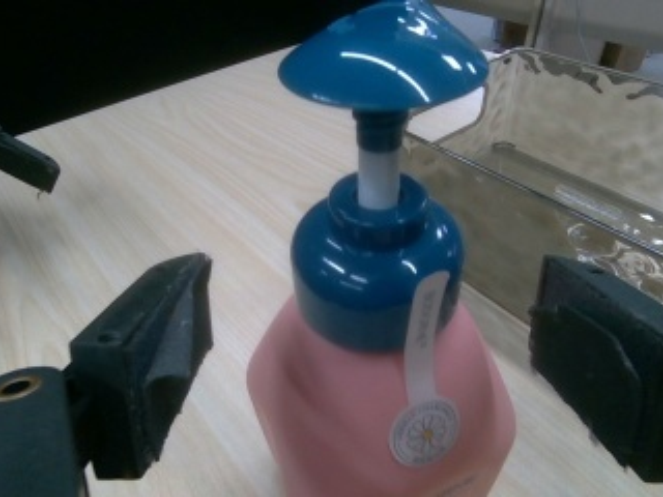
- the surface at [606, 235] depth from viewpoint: 17 cm.
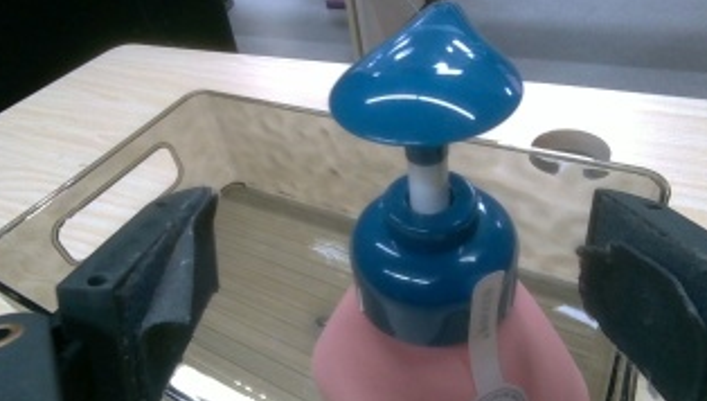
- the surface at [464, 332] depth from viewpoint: 11 cm.
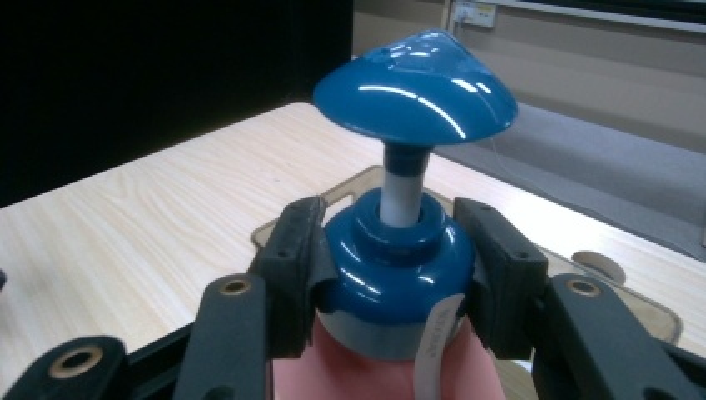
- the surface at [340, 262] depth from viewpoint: 8 cm.
